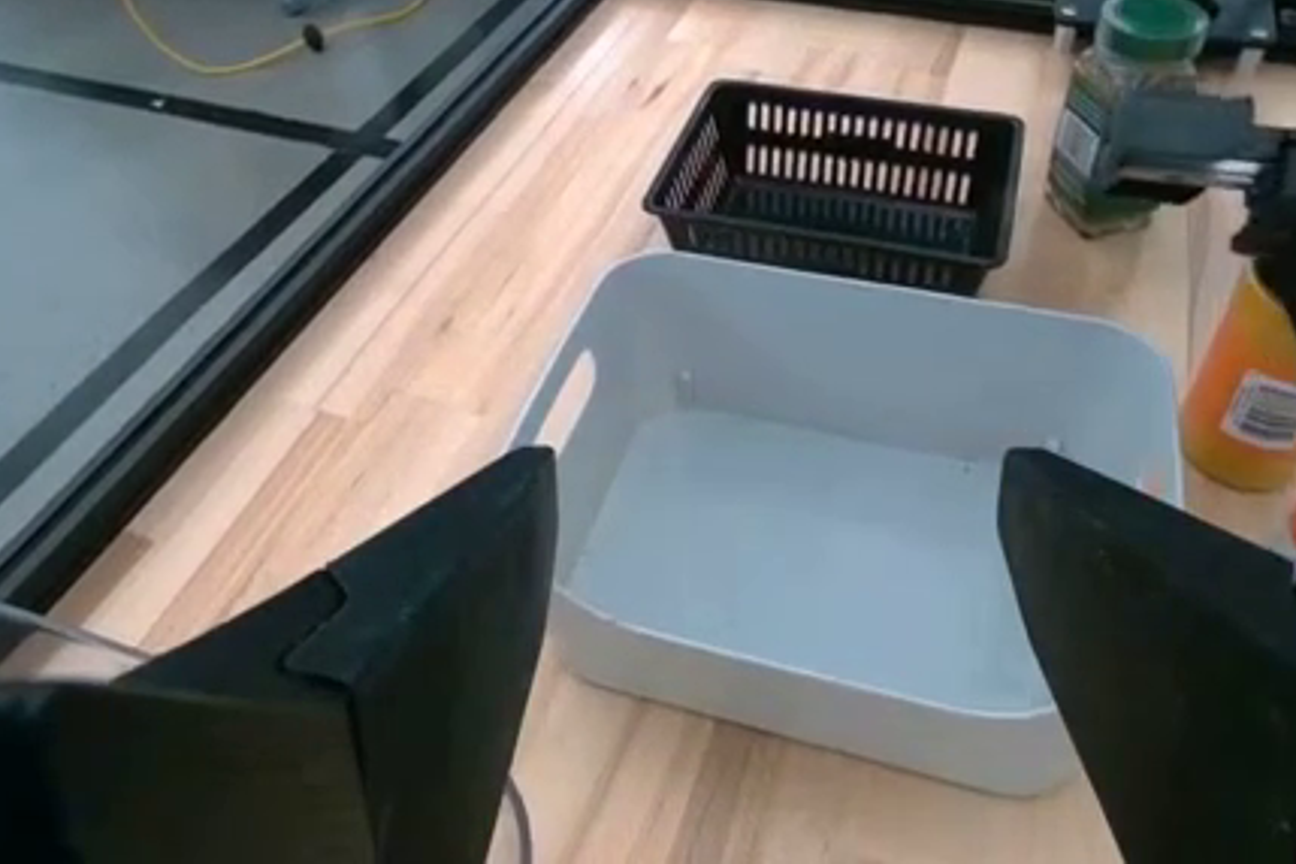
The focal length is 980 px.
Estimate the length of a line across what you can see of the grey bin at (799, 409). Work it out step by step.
True size ≈ 15.3 cm
Edge pixels: (776, 733), (896, 287)
Size in the image = √((896 - 776)² + (733 - 287)²) = 462 px
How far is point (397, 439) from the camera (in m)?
0.410
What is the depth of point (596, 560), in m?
0.361
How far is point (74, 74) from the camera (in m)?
2.349
